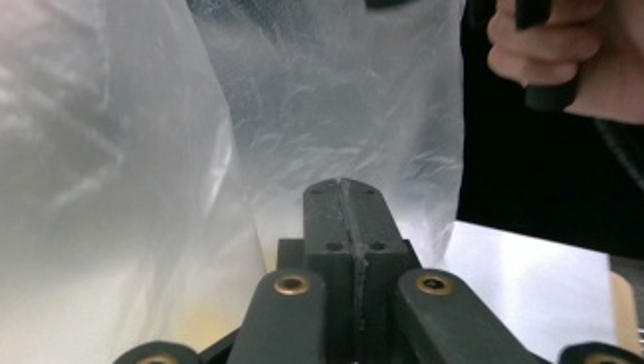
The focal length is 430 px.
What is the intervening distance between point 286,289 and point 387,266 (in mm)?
20

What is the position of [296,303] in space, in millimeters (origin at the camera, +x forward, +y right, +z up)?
(66, -4, -19)

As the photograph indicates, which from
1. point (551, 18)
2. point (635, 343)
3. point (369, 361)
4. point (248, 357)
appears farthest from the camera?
point (635, 343)

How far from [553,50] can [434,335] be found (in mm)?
197

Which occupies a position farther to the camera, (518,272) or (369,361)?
(518,272)

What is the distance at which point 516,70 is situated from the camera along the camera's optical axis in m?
0.23

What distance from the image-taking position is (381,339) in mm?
81

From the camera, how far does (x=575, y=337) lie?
1.289 feet

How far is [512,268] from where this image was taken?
47.4cm

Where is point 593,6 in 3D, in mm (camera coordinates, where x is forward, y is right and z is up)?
(200, 121, 79)

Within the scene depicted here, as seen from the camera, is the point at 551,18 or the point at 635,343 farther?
the point at 635,343

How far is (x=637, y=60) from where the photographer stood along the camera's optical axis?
220 mm

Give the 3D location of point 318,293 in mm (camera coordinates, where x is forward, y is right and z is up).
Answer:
(69, -1, -18)

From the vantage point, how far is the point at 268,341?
0.06 metres

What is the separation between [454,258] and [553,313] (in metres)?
0.11

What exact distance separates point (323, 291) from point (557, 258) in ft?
1.64

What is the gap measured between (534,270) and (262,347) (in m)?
0.48

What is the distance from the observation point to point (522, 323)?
406 millimetres

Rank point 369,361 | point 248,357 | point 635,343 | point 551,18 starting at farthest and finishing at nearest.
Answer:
point 635,343
point 551,18
point 369,361
point 248,357

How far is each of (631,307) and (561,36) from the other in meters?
0.34

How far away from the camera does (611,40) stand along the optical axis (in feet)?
0.72

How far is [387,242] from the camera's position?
0.08 metres
